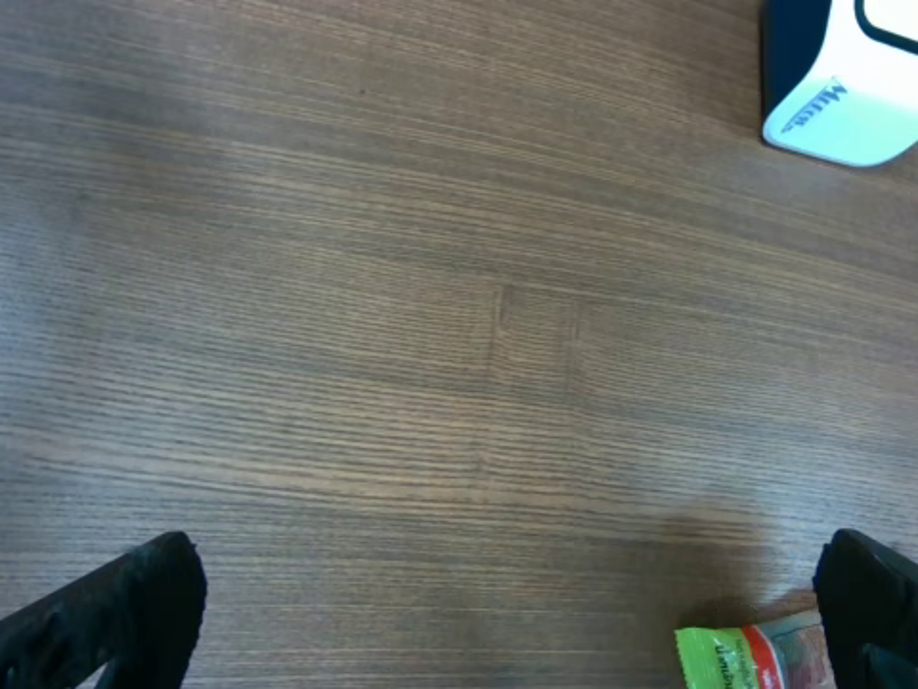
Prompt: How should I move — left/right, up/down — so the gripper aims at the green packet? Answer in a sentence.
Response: The planar move that aligns the end effector with the green packet is 9.9 centimetres right and 14.7 centimetres down.

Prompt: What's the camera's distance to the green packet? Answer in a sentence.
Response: The distance between the lens and the green packet is 24.5 centimetres.

